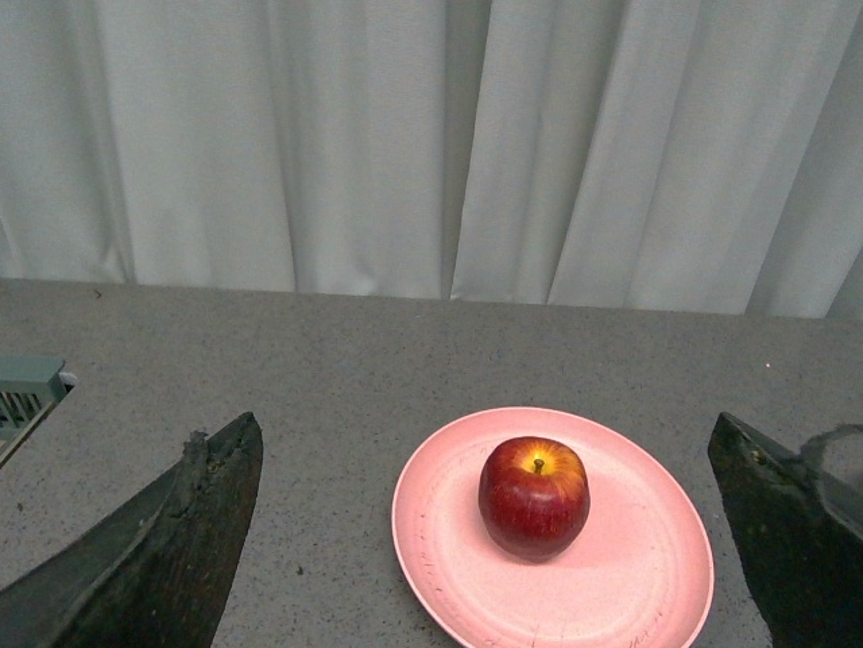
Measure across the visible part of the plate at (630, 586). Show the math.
Actual size ≈ 22.6 cm
Edges: (393, 527), (703, 527)
Apparent size = 703 - 393 = 310 px
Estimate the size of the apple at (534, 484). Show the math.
Actual size ≈ 8.3 cm
Edges: (534, 436), (534, 560)
Apparent size = 560 - 436 = 124 px
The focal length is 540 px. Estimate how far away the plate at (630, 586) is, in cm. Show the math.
Distance = focal length · actual size / apparent size = 540 · 22.6 / 310 = 39.4 cm
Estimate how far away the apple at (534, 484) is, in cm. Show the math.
Distance = focal length · actual size / apparent size = 540 · 8.3 / 124 = 36.1 cm
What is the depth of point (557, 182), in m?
0.62
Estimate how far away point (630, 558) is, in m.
0.39
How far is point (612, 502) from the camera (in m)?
0.43
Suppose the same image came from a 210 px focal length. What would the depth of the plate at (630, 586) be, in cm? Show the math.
Distance = focal length · actual size / apparent size = 210 · 22.6 / 310 = 15.3 cm
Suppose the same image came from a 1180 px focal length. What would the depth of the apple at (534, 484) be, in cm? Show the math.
Distance = focal length · actual size / apparent size = 1180 · 8.3 / 124 = 79.0 cm
